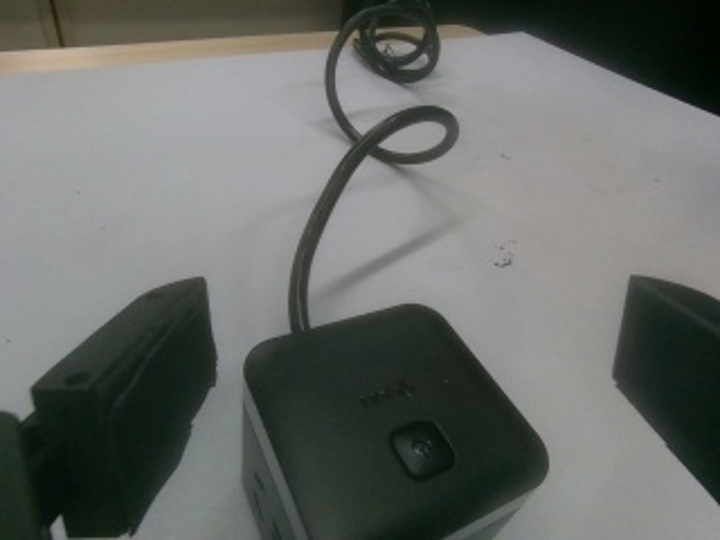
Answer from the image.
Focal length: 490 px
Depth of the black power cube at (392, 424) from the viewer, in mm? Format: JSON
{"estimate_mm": 112}

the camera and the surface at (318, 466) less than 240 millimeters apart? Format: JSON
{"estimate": true}

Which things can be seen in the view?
A power cube, its cord, two gripper jaws and a table.

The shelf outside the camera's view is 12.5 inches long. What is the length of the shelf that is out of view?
12.5 inches

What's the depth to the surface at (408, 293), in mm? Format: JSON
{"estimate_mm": 233}

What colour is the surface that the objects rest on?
The surface is white.

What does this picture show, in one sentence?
A dark cube-shaped device with a button on top and a coiled cord sits on a white surface between two gripper jaws.

